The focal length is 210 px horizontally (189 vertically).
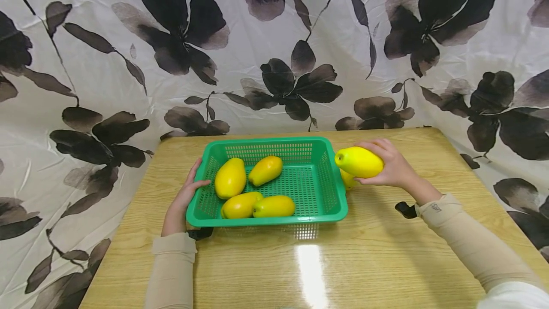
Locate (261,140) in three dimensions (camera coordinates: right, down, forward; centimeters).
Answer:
(-5.8, -4.1, 60.5)

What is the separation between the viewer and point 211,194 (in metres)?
0.529

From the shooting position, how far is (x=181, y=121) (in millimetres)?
723

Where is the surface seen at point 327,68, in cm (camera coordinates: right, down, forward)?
(12.3, -25.3, 55.5)

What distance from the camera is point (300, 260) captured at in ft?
1.546

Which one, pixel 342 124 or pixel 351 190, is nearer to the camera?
pixel 351 190

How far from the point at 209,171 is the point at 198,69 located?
304mm

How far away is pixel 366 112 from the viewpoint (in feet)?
2.270

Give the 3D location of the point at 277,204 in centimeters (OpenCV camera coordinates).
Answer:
(-1.0, 13.2, 48.5)

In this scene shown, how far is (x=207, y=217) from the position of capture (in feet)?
1.616

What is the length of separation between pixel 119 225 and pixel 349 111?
0.749m

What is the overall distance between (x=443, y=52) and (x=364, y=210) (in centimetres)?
46.5

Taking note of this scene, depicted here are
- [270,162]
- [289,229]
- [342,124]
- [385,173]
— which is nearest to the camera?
[385,173]

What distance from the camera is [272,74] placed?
0.569 m

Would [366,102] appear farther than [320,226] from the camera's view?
Yes

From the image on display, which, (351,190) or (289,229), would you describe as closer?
(289,229)

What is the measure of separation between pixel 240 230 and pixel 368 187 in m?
0.375

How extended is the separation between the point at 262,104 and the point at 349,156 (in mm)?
351

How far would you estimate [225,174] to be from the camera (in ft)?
1.787

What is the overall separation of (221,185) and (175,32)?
16.29 inches

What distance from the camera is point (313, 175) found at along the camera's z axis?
24.22 inches

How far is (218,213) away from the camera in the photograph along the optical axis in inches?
20.88

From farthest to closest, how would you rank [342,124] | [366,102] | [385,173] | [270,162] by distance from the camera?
[342,124] → [366,102] → [270,162] → [385,173]
